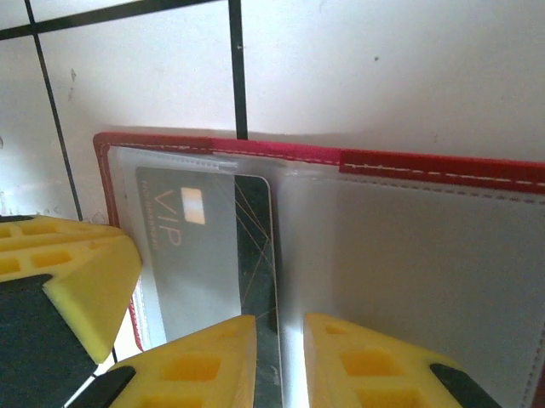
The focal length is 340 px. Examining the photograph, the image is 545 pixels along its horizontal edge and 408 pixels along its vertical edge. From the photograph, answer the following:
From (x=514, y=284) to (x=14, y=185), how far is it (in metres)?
0.234

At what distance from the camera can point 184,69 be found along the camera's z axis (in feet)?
0.329

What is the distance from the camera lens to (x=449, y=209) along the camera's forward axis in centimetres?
7.0

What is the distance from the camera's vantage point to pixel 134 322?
157mm

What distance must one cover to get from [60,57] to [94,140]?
3.4cm

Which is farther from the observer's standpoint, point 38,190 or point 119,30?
point 38,190

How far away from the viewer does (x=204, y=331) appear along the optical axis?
0.256ft

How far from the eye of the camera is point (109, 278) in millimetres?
110

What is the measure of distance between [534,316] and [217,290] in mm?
84

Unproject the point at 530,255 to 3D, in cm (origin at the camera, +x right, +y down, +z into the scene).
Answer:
(5.0, 0.9, 6.4)

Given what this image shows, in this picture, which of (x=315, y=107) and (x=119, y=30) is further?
(x=119, y=30)

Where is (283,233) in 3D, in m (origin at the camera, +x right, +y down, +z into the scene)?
(0.003, 0.007, 0.092)

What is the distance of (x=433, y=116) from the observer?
2.76 inches

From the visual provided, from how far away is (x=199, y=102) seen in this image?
0.101 m

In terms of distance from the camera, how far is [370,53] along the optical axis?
0.238 ft

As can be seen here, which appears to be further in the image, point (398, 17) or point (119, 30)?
point (119, 30)

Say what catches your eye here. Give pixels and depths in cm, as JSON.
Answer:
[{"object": "holder", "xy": [425, 166], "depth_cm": 7.2}, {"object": "VIP card", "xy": [191, 246], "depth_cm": 11.2}]

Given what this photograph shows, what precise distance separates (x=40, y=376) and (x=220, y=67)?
101mm
